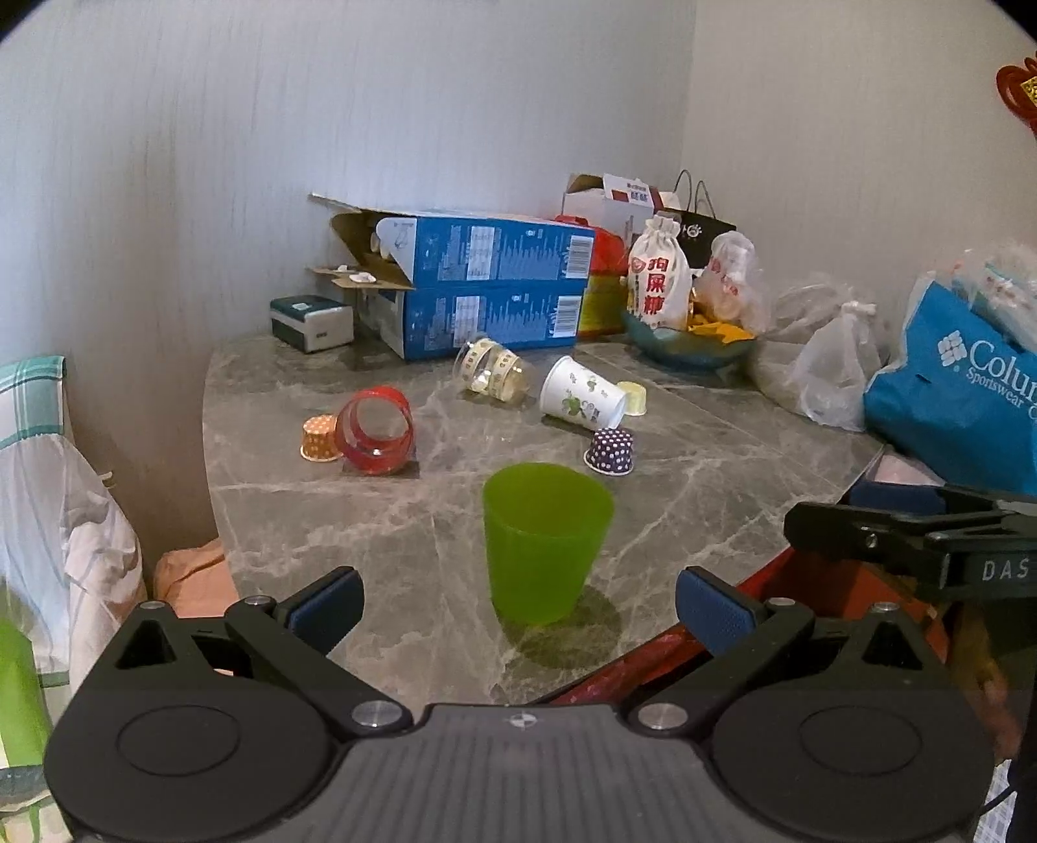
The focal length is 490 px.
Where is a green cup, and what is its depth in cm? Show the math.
Pixel: (545, 516)
Endpoints: (548, 463), (548, 623)
Apparent span = 623 - 463 = 160 px
Actual span ≈ 9.7 cm
Depth = focal length · actual span / apparent span = 490 · 9.7 / 160 = 29.7 cm
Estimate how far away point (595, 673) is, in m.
0.258
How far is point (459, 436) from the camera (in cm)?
48.0
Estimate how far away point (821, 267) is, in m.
0.852
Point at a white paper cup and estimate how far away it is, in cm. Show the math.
Pixel: (577, 396)
Endpoints: (545, 380), (625, 409)
Apparent span = √((625 - 545)² + (409 - 380)²) = 85 px
Actual span ≈ 8.8 cm
Depth = focal length · actual span / apparent span = 490 · 8.8 / 85 = 50.7 cm
